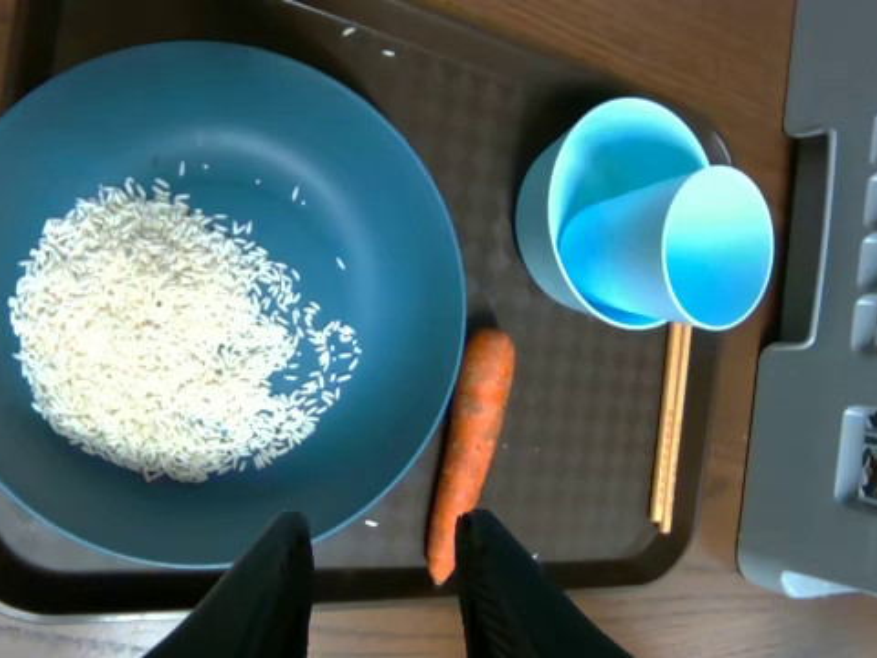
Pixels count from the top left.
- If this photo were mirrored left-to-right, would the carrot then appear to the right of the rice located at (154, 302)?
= no
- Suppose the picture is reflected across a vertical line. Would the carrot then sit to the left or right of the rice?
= left
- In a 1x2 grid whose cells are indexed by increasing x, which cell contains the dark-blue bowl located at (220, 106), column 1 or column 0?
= column 0
